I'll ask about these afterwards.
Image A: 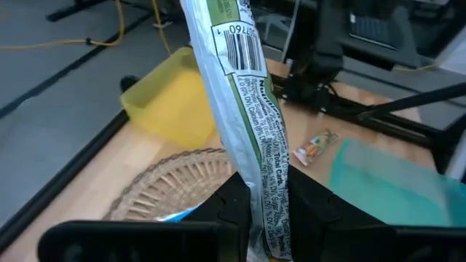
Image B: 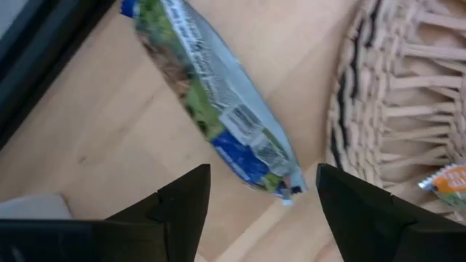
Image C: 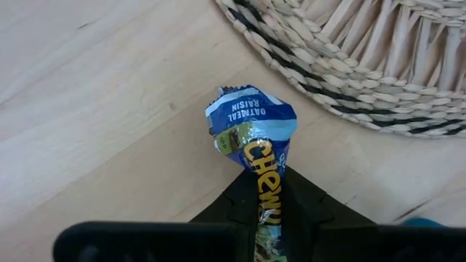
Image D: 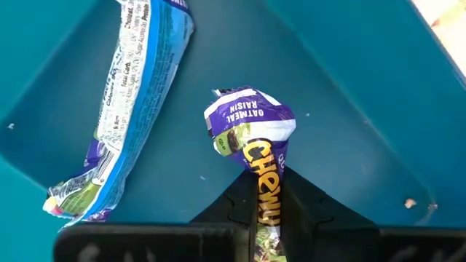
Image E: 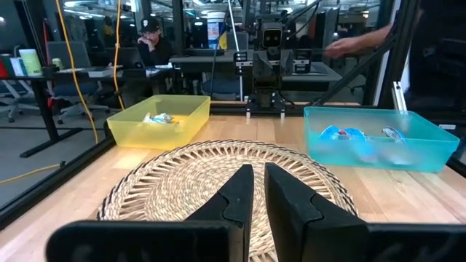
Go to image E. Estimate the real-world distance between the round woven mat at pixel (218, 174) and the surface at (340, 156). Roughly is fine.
The distance is about 0.2 m.
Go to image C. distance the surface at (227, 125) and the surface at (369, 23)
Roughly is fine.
About 0.1 m, straight-line.
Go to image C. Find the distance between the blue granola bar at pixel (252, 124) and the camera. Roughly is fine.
0.1 m or so.
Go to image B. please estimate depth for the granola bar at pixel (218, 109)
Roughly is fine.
It's 0.1 m away.
